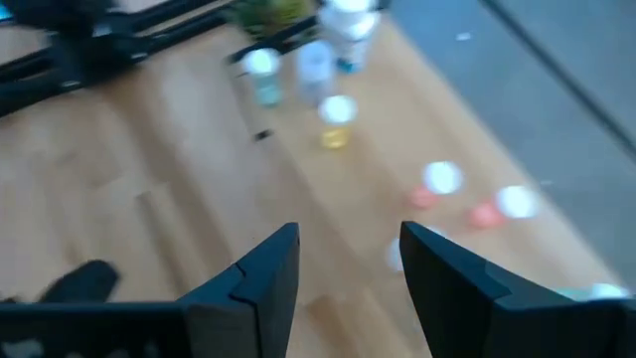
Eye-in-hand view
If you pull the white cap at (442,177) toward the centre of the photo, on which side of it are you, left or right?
left
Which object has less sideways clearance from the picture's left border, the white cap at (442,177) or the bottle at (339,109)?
the bottle
